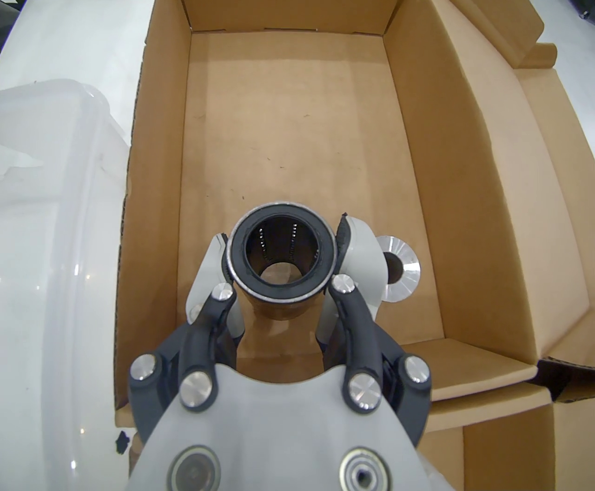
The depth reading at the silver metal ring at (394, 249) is 13.0 centimeters.
